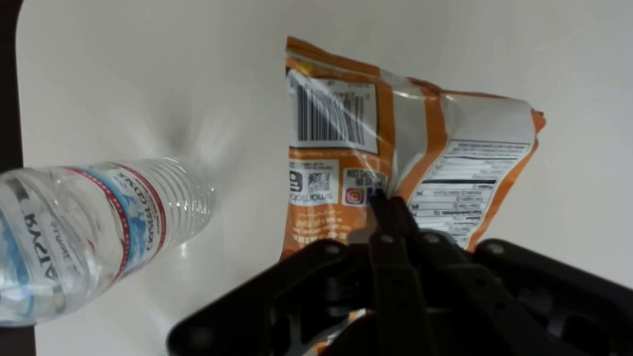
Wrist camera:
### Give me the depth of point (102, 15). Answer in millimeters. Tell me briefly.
That's 299 millimeters.

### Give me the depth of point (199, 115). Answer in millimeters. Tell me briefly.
That's 301 millimeters.

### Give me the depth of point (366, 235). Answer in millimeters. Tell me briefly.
That's 155 millimeters.

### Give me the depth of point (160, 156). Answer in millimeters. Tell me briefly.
That's 305 millimeters.

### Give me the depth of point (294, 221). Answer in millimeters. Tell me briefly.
That's 167 millimeters.

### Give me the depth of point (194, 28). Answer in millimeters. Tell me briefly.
That's 296 millimeters.

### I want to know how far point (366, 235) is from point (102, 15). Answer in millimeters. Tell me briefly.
roughly 276 millimeters

